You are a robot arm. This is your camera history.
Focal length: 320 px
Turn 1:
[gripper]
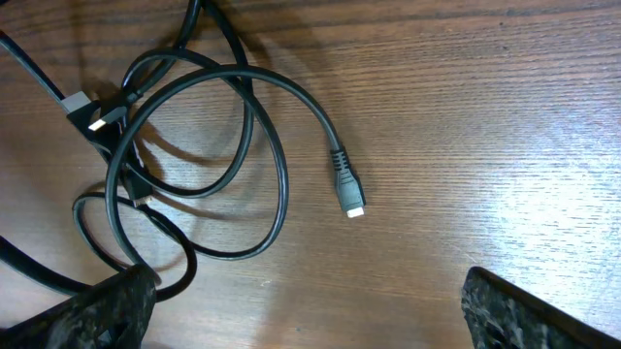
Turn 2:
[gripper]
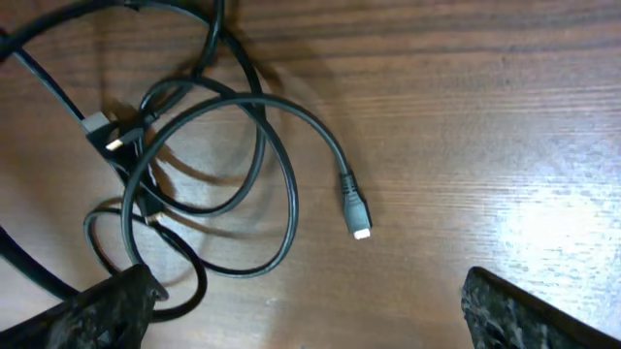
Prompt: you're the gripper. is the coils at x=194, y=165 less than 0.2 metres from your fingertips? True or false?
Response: True.

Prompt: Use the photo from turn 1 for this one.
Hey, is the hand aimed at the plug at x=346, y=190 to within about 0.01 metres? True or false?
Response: False.

